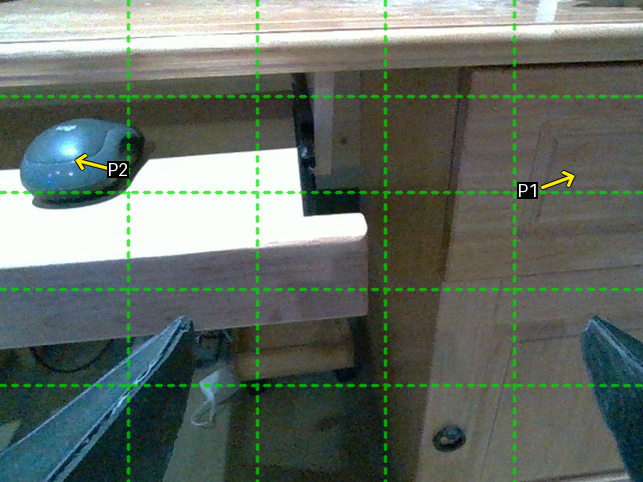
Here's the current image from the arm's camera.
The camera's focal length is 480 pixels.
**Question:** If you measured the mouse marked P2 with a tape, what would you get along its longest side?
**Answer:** Estimated 7.8cm.

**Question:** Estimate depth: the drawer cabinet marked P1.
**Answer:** That's 39.1cm.

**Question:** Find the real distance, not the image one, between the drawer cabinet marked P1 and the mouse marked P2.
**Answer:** Approximately 36.0cm.

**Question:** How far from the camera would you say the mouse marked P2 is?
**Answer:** It's 26.2cm away.

